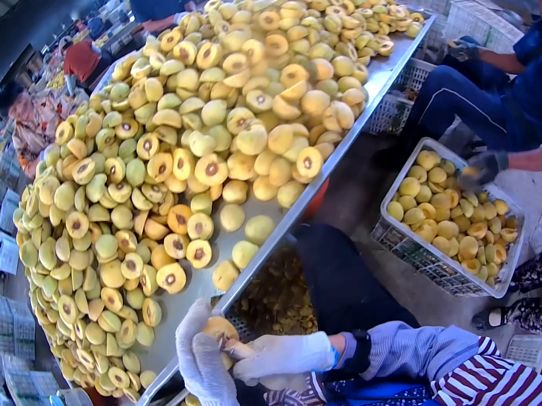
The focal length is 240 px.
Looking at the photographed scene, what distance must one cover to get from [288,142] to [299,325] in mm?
587

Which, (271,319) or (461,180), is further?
(271,319)

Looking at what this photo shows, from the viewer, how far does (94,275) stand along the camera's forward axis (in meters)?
0.454

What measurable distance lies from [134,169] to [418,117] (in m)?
0.902

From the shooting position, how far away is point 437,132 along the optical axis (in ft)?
2.214

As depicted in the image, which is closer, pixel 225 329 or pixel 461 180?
pixel 225 329

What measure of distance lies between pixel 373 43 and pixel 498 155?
0.568 m

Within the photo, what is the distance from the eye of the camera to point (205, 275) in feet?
1.758

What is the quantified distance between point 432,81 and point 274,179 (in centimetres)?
58.5

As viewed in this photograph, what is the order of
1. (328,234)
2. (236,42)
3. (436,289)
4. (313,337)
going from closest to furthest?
(313,337) < (328,234) < (236,42) < (436,289)

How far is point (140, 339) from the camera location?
48.2cm

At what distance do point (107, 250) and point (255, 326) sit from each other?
0.540 m

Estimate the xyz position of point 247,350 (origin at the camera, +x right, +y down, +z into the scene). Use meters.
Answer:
(-0.033, 0.183, 0.253)

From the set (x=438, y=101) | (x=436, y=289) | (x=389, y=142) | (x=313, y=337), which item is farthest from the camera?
(x=389, y=142)

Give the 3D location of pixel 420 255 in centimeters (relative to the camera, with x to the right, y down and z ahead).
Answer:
(48.6, 17.7, 65.5)

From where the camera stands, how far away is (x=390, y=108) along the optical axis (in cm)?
84.5

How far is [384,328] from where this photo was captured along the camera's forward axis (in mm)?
263

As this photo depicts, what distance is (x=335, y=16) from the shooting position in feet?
1.995

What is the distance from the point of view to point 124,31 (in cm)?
231.9

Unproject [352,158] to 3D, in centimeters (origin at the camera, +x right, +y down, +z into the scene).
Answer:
(39.7, -21.6, 109.6)

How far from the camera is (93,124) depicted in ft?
1.479

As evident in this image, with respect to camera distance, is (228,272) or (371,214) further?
(371,214)

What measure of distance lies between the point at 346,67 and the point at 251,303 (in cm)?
82.0
